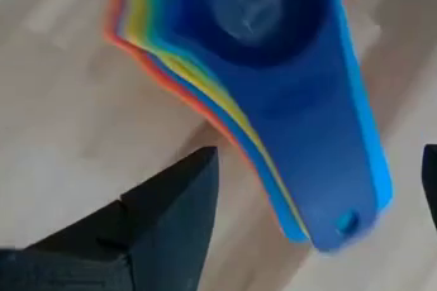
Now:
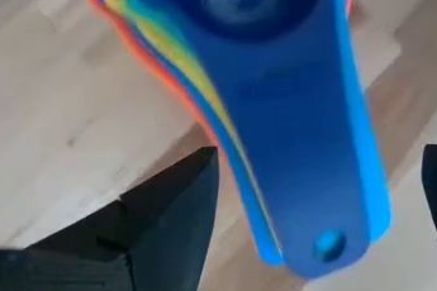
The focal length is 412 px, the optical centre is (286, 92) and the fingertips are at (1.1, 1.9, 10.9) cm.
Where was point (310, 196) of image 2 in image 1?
[328, 187]
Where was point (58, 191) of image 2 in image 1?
[79, 201]
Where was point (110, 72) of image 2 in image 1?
[115, 83]
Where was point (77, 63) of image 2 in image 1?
[81, 78]
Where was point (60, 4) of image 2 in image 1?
[53, 18]
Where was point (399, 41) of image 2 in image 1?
[379, 22]
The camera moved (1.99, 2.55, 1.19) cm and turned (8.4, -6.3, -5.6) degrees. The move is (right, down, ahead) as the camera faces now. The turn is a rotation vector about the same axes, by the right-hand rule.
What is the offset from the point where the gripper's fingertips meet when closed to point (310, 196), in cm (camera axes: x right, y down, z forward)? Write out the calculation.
Match in image 1: (328, 187)
Lens distortion: small
Corrected for the turn = (328, 187) rotated by (-8.4, 6.3, 5.6) degrees = (364, 262)
Shift in y = 262 - 196 = 66 px
Pixels from centre = 262 - 92 = 170 px
Depth = (focal length * move down - pixels from centre * move ahead) / shift = (412 * 2.55 - 170 * 1.19) / 66 = (1050.6 - 202.3) / 66 = 848.3 / 66 = 12.9 cm
Right of the camera = (x - centre x) * depth / focal length = (310 - 286) * 12.9 / 412 = 0.8 cm
Down from the camera = (y - centre y) * depth / focal length = (196 - 92) * 12.9 / 412 = 3.3 cm
From the fingertips = (right, down, depth) - fingertips = (0.8, 3.3, 12.9) - (1.1, 1.9, 10.9) = (-0.3, 1.4, 2.0) cm
Between the fingers? no
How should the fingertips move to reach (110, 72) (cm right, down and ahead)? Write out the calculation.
Match in image 1: (115, 83)
Lens distortion: small
Corrected for the turn = (115, 83) rotated by (-8.4, 6.3, 5.6) degrees = (164, 129)
Shift in y = 129 - 72 = 57 px
Pixels from centre = 129 - 92 = 37 px
Depth = (focal length * move down - pixels from centre * move ahead) / shift = (412 * 2.55 - 37 * 1.19) / 57 = (1050.6 - 44.03) / 57 = 1006.57 / 57 = 17.7 cm
Right of the camera = (x - centre x) * depth / focal length = (110 - 286) * 17.7 / 412 = -7.6 cm
Down from the camera = (y - centre y) * depth / focal length = (72 - 92) * 17.7 / 412 = -0.9 cm
From the fingertips = (right, down, depth) - fingertips = (-7.6, -0.9, 17.7) - (1.1, 1.9, 10.9) = (-8.7, -2.8, 6.8) cm
Between the fingers? no
